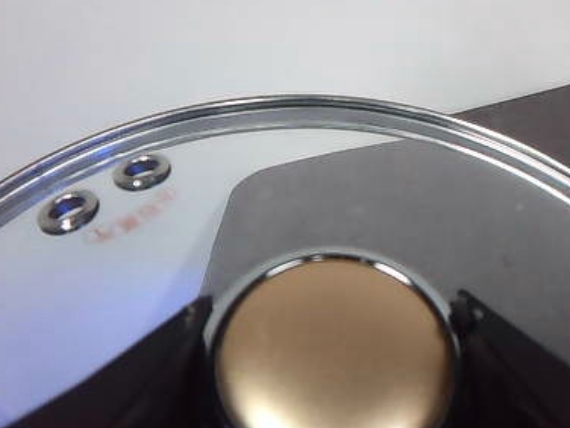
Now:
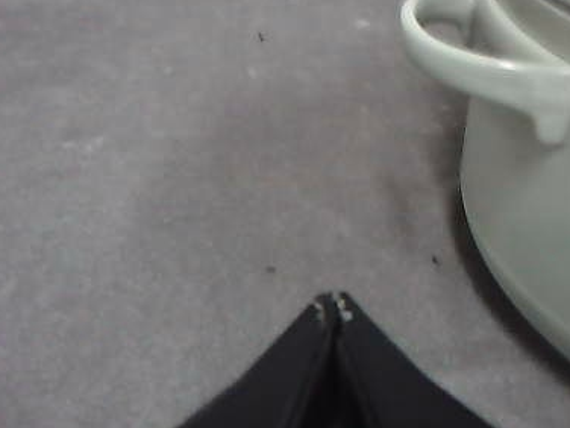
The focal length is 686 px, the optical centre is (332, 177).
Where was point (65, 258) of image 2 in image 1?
out of view
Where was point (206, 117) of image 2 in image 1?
hidden
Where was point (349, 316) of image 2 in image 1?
on the gripper
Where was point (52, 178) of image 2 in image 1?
hidden
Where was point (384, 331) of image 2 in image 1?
on the gripper
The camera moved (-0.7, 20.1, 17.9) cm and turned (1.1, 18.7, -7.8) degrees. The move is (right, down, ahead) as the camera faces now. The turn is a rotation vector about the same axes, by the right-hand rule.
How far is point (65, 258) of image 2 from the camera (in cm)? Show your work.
In image 1: out of view, so can't triangulate
Depth ≈ 32.0 cm
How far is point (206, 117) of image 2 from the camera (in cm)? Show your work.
In image 1: hidden, so can't triangulate
Depth ≈ 41.8 cm
